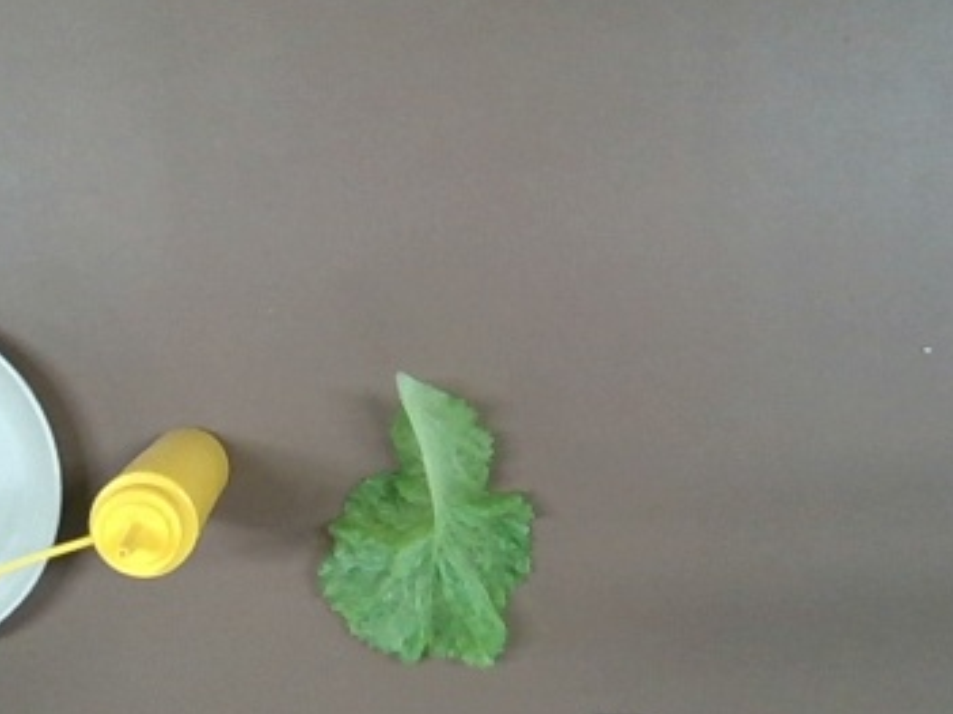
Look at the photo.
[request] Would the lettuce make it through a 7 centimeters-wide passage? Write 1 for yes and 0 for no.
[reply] 0
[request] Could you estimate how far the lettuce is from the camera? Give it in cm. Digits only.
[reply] 57.7
